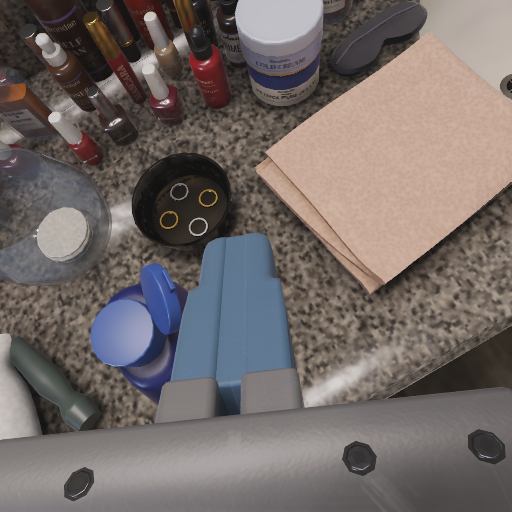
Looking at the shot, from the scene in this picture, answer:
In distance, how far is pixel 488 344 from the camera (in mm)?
1104

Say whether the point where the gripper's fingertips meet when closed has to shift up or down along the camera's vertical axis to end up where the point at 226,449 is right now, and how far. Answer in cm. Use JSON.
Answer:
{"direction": "down", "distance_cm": 2.2}

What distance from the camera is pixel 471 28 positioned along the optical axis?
1.950ft

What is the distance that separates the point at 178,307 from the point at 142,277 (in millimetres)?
29

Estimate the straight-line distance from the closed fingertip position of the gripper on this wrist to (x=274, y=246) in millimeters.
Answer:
271

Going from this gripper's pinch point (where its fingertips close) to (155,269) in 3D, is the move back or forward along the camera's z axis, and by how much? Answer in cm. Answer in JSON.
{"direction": "forward", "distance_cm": 4.3}

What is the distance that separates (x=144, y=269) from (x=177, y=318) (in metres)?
0.028

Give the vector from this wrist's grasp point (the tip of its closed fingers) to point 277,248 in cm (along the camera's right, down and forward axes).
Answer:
(2.5, -1.6, 26.9)

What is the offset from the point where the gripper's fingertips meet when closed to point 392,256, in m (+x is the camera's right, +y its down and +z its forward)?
(0.128, -0.008, 0.226)

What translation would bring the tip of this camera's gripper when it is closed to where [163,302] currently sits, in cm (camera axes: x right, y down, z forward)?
(-3.7, 1.2, 3.8)

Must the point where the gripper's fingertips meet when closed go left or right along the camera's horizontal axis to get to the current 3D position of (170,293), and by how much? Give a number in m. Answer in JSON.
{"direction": "left", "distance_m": 0.034}

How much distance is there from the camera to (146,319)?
0.196 metres

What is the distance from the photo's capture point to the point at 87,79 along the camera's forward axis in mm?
448

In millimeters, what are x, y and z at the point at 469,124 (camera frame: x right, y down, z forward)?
(212, -131, 389)

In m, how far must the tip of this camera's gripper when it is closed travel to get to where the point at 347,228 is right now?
0.260

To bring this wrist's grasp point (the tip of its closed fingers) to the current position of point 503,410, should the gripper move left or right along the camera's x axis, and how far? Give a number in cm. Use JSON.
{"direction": "right", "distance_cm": 4.0}

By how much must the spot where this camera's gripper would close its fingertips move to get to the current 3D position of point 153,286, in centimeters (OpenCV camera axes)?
(-4.3, 0.6, 4.4)

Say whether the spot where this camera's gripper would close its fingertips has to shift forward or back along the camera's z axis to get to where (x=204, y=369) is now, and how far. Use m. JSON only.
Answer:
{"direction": "back", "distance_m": 0.050}

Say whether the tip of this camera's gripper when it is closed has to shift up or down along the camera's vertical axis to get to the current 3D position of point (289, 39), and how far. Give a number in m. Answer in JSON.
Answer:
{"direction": "up", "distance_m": 0.205}

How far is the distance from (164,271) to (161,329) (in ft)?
0.108
